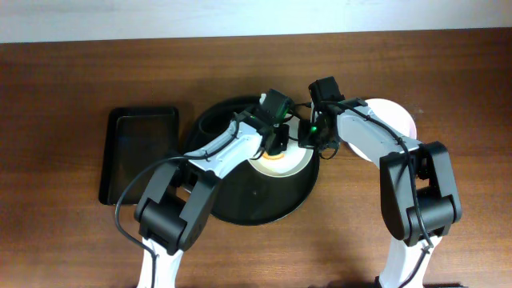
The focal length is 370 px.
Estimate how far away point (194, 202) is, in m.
0.511
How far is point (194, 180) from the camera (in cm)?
54.7
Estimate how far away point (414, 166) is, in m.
0.539
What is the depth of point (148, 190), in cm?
52.8
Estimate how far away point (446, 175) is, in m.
0.509
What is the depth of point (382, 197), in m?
0.548
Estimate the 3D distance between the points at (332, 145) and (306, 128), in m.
0.076
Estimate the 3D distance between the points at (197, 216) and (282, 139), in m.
0.403
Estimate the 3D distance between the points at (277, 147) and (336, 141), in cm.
14.4
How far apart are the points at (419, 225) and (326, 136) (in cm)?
33.3
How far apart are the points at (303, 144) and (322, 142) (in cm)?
4.6
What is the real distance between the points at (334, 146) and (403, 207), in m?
0.382
